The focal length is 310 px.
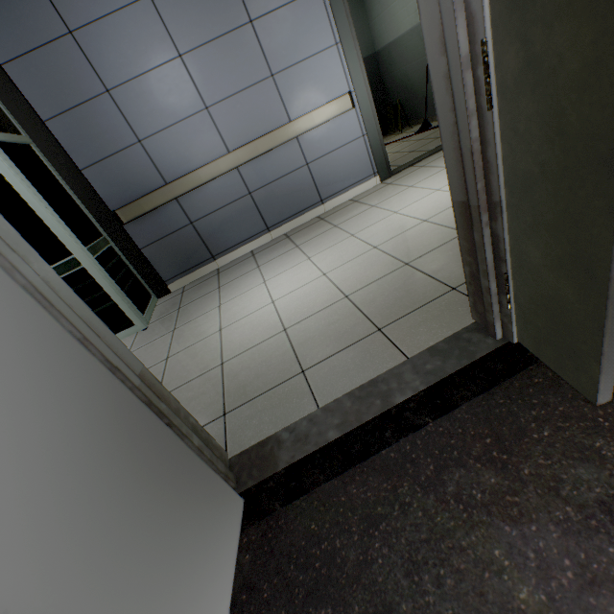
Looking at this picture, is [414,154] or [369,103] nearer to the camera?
[369,103]

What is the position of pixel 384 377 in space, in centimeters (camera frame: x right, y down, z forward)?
(37, 34, 148)

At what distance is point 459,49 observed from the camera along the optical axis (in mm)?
850

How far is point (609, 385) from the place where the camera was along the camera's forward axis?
38.0 inches

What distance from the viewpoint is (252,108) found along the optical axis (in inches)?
137

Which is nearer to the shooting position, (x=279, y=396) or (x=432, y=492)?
(x=432, y=492)

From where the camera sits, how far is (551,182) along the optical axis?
0.81m

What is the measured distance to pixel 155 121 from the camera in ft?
10.8

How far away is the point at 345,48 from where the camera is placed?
3.47 metres

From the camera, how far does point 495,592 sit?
0.78m

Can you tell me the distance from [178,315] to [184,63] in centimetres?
260

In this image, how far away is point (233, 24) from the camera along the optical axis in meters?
3.15

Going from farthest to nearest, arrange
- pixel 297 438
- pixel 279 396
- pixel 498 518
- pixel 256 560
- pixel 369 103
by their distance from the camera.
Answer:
pixel 369 103
pixel 279 396
pixel 297 438
pixel 256 560
pixel 498 518

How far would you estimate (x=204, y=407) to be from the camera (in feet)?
6.07

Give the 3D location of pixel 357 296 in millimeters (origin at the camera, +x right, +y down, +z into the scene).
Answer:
(352, -70, 2146)

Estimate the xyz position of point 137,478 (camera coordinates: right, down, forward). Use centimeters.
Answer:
(-46, 46, 83)

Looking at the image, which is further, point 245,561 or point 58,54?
point 58,54

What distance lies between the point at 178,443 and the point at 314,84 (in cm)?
398

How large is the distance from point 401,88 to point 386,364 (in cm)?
735

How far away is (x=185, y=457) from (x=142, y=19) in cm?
397

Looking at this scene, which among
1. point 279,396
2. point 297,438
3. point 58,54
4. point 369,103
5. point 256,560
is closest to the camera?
point 256,560

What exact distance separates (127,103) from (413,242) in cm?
323

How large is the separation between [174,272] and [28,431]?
363cm
